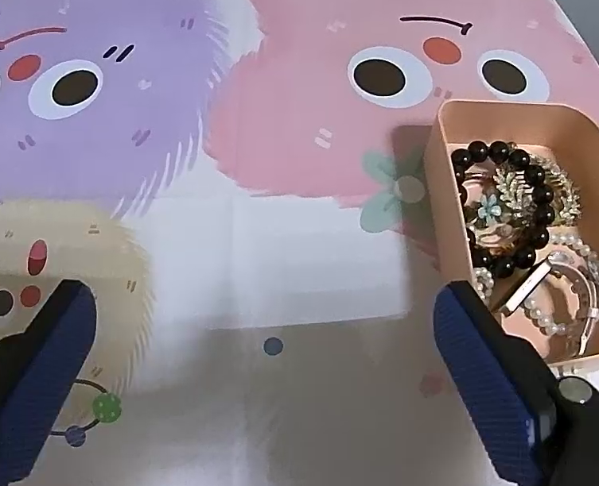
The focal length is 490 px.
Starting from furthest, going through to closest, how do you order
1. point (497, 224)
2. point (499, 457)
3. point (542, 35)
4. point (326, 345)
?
point (542, 35), point (497, 224), point (326, 345), point (499, 457)

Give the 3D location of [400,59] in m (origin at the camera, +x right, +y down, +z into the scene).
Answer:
(0.085, -0.148, 0.378)

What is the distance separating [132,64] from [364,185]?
0.214 metres

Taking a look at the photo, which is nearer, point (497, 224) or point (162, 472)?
point (162, 472)

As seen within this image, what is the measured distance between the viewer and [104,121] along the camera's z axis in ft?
1.115

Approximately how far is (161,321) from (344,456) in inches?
5.07

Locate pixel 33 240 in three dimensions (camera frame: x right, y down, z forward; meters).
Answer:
(-0.177, 0.004, 0.294)

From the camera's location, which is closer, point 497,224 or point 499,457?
point 499,457

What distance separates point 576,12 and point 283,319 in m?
1.334

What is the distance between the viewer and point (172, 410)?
0.254m

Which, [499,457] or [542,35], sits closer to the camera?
[499,457]

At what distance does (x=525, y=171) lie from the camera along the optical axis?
303 mm

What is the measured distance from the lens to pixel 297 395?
0.858 feet

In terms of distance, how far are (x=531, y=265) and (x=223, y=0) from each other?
1.134 feet

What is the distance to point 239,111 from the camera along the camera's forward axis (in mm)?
347

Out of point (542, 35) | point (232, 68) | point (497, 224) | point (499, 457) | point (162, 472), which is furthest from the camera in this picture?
point (542, 35)

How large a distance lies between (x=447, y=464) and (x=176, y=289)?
18.7 centimetres

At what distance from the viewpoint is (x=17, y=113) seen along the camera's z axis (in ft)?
1.120

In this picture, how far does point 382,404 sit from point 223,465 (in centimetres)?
9.1

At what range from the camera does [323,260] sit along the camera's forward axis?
29.8 cm

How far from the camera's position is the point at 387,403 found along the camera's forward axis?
0.260 m

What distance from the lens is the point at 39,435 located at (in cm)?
8.1

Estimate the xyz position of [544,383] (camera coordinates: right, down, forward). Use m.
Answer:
(0.045, 0.028, 0.081)
